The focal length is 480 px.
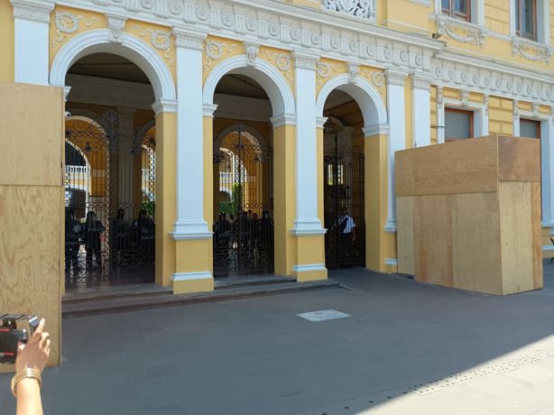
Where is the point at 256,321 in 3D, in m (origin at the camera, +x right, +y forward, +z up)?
(-0.29, 6.76, -1.62)

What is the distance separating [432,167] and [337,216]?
2.68 metres

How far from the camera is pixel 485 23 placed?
13273mm

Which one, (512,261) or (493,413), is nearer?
(493,413)

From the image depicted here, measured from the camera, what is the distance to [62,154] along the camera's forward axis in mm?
4996

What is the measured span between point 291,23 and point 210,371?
24.2ft

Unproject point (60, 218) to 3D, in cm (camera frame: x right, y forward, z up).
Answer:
(-224, 491, -12)

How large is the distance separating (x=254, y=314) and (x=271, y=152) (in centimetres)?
744

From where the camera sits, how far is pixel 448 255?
9625 mm

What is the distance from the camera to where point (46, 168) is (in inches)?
189

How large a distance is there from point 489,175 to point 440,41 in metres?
4.45

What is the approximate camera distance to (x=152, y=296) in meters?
7.92

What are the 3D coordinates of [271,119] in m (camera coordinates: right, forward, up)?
(-0.13, 10.18, 1.88)

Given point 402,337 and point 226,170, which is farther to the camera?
point 226,170

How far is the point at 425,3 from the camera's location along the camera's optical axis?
38.3 feet

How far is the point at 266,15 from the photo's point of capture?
9.38 m

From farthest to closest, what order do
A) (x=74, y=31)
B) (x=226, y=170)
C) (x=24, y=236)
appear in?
(x=226, y=170)
(x=74, y=31)
(x=24, y=236)

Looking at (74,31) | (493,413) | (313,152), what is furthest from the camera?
(313,152)

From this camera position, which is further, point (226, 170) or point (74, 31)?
point (226, 170)

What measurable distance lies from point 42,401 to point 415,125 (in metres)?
9.86

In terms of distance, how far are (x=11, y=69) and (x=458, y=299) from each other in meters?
8.24

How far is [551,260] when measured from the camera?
13656mm

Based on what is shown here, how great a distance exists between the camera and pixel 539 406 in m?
3.82
